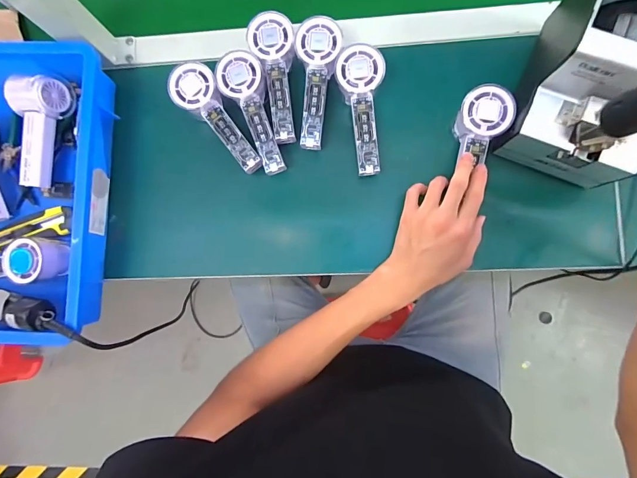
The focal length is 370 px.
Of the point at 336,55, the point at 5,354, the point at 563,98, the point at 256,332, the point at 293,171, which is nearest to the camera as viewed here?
the point at 563,98

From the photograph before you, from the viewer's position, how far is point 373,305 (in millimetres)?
436

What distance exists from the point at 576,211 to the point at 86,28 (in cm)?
66.7

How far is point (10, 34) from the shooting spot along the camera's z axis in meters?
0.604

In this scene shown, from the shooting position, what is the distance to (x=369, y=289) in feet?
1.450

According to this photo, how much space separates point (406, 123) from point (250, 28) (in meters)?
0.231

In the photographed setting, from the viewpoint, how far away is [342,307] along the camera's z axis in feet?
1.471

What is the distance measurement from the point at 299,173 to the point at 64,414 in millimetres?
1710

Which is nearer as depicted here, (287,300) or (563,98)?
(563,98)

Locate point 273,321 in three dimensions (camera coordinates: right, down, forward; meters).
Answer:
(-0.079, 0.144, 0.644)

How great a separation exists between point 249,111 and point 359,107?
0.447 ft

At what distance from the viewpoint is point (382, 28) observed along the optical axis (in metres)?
0.517

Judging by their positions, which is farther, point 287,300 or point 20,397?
point 20,397

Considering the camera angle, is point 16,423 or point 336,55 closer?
point 336,55

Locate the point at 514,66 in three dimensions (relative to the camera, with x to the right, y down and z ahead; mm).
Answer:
(255, -224, 488)

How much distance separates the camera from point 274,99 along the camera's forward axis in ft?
1.519

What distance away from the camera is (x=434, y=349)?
628 millimetres

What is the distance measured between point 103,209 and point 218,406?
0.995 ft

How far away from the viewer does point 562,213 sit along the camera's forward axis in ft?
1.554

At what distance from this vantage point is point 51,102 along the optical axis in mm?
479

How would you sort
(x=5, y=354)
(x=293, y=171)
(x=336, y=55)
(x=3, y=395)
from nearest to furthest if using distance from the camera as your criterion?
(x=336, y=55), (x=293, y=171), (x=5, y=354), (x=3, y=395)

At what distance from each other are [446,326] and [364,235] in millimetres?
257

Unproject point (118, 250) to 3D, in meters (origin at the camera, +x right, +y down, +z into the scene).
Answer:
(-0.283, 0.017, 0.516)
